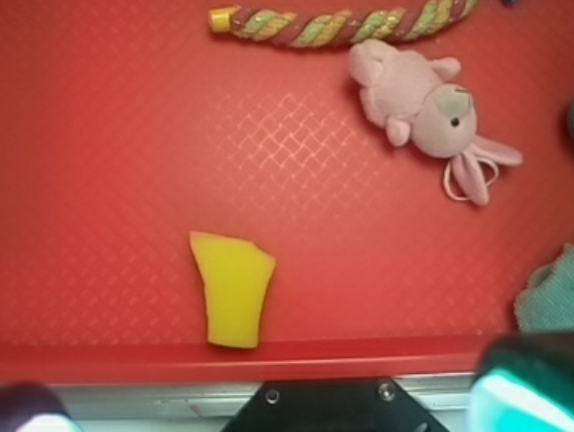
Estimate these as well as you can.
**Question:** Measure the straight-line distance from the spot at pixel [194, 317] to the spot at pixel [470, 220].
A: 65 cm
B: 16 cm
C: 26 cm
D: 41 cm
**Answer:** B: 16 cm

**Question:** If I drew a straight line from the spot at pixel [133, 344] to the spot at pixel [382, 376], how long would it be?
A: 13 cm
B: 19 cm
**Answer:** A: 13 cm

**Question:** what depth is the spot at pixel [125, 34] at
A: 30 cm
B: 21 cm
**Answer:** A: 30 cm

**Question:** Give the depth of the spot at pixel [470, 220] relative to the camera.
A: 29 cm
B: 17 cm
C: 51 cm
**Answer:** A: 29 cm

